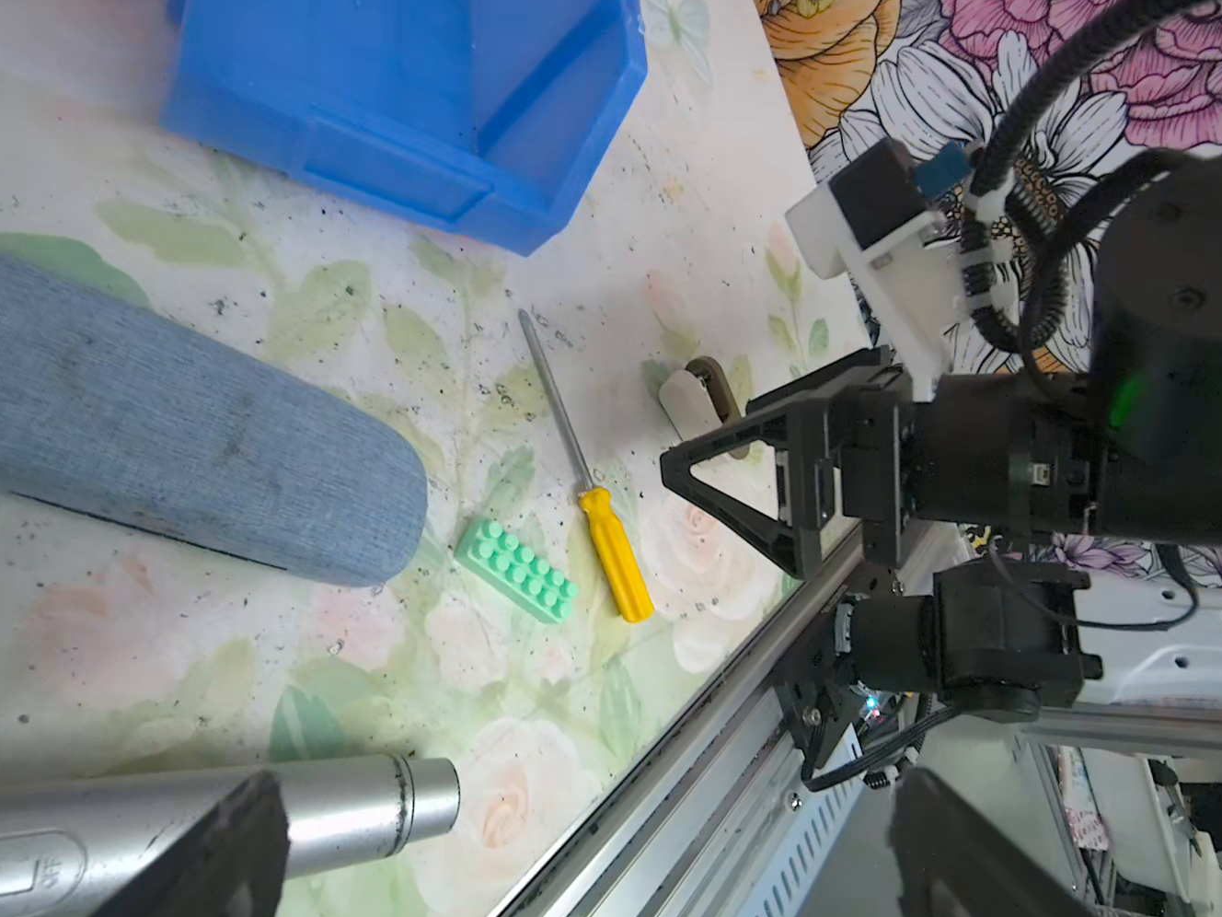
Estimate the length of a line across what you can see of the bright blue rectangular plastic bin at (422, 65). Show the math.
Actual size ≈ 17.1 cm
Opposite edges: (170, 89), (638, 89)
Apparent size = 638 - 170 = 468 px
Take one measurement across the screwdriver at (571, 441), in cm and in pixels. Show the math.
Actual size ≈ 16.6 cm
Opposite edges: (521, 310), (641, 622)
Apparent size = √((641 - 521)² + (622 - 310)²) = 334 px
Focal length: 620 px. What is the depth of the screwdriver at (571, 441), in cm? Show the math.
Depth = focal length × actual size / apparent size = 620 × 16.6 / 334 = 30.8 cm
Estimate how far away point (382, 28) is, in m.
0.31
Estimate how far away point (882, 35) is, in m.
0.63
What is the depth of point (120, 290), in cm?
21.4
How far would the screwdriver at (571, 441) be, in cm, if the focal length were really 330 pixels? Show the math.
Depth = focal length × actual size / apparent size = 330 × 16.6 / 334 = 16.4 cm
